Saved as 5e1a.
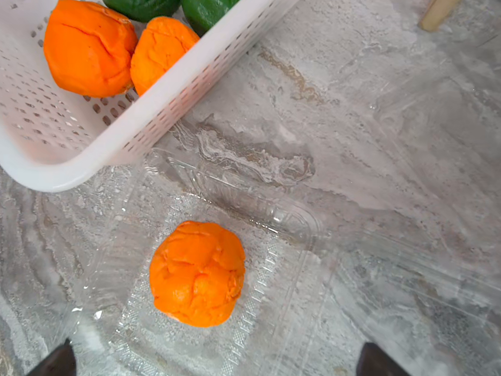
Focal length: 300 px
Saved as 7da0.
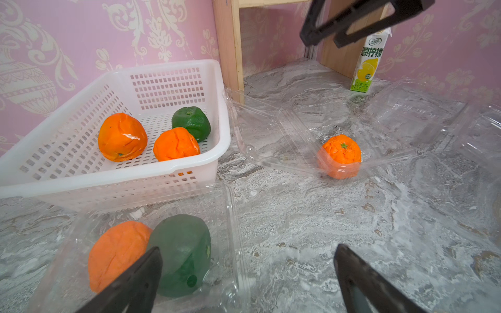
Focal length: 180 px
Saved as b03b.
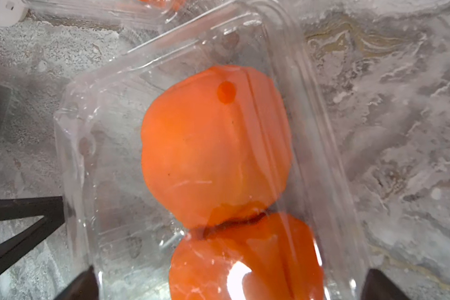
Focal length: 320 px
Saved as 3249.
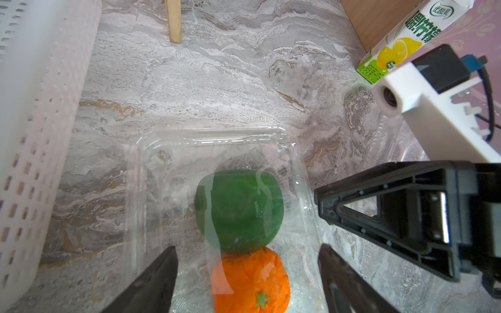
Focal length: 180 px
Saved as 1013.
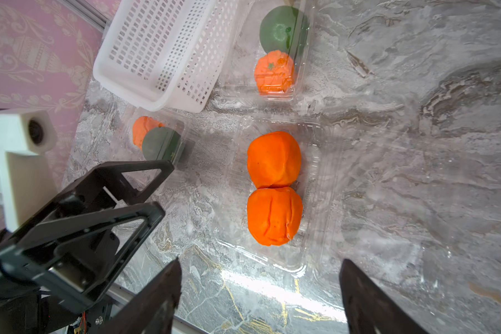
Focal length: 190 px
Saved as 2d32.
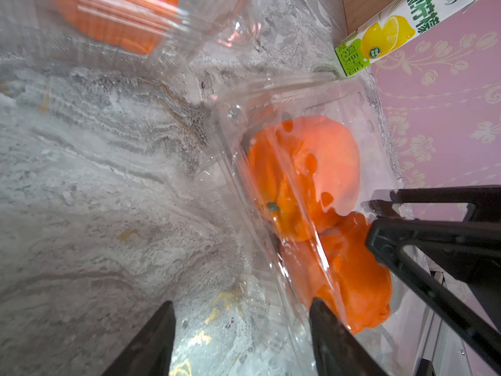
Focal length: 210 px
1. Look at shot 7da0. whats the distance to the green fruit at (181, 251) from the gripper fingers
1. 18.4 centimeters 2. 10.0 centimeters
2
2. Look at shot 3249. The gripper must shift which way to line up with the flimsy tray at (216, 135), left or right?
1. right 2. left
2
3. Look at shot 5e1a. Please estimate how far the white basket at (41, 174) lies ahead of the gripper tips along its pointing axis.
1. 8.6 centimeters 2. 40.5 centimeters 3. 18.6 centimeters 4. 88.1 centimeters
1
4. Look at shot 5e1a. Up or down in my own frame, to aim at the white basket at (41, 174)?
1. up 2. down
1
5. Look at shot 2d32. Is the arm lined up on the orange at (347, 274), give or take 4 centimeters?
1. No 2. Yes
1
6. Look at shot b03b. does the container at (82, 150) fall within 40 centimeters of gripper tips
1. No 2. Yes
2
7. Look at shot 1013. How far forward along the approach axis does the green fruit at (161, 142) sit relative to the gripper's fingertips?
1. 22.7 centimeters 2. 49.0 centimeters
1
